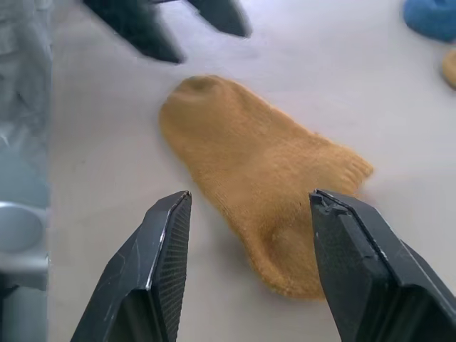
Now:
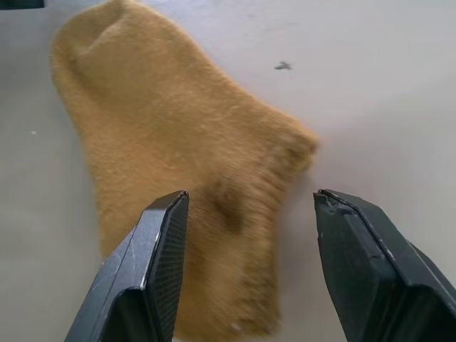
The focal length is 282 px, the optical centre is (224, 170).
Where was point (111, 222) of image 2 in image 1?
hidden
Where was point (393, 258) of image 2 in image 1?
on the gripper
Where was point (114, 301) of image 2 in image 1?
on the gripper
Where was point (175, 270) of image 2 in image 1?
on the gripper
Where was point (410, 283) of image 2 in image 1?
on the gripper
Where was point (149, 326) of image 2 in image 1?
on the gripper
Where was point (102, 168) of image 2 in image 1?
hidden
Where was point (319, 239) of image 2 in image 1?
on the gripper
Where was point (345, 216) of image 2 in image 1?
on the gripper
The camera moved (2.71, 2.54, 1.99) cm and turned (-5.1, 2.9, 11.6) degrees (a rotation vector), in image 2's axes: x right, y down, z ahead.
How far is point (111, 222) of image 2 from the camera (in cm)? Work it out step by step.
Match in image 1: hidden, so can't triangulate
Depth: about 11.2 cm
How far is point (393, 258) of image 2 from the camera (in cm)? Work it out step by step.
Match in image 1: it moves with the camera, so can't triangulate
Depth: about 6.1 cm
